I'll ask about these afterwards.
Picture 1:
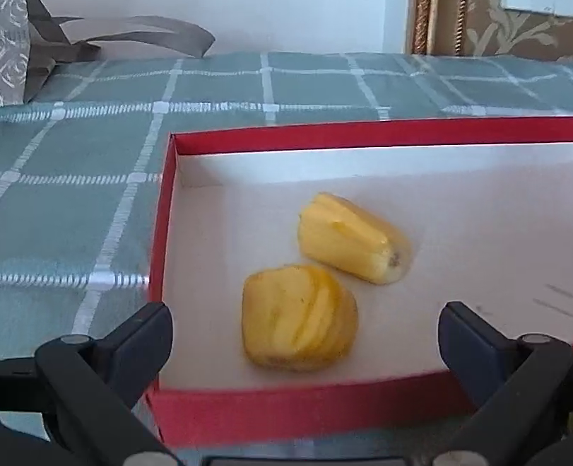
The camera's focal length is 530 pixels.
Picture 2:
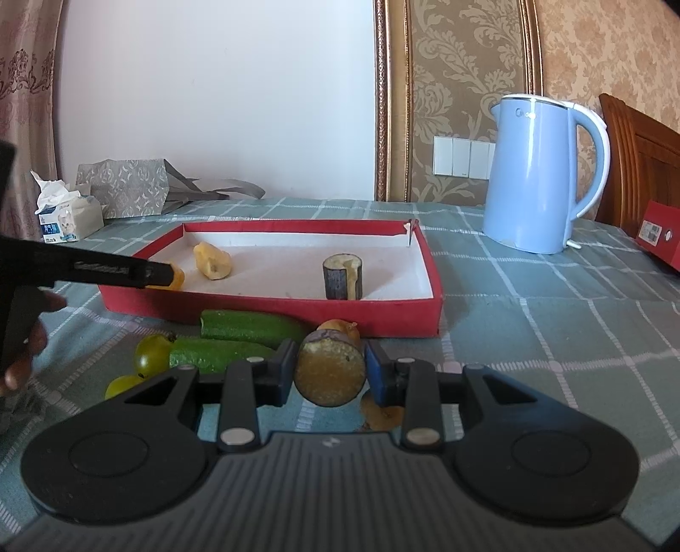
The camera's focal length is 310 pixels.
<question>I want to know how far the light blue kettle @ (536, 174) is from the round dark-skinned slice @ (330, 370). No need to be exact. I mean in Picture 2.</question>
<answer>roughly 427 mm</answer>
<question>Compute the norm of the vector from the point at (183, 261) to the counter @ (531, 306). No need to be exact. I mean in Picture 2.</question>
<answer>roughly 400 mm</answer>
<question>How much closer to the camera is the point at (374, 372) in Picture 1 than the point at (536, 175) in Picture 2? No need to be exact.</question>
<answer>173 mm</answer>
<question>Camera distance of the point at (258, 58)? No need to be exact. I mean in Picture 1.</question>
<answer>roughly 537 mm</answer>
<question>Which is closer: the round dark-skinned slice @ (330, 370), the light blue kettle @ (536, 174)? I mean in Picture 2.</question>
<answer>the round dark-skinned slice</answer>
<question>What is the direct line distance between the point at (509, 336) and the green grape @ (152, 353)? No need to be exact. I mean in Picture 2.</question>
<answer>roughly 269 mm</answer>
